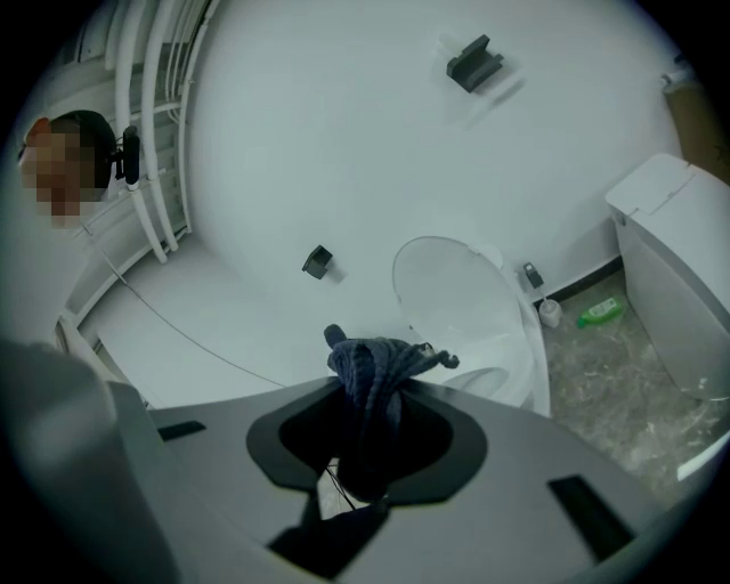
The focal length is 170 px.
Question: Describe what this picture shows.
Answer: A fisheye view of a bathroom shows a gripper holding a dark blue cloth near a white toilet with its lid up, with a person whose face is blurred at the upper left.

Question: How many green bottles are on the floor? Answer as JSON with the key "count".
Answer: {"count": 1}

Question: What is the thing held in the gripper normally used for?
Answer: It is normally used for wiping or drying things.

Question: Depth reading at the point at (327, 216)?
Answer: 822 mm.

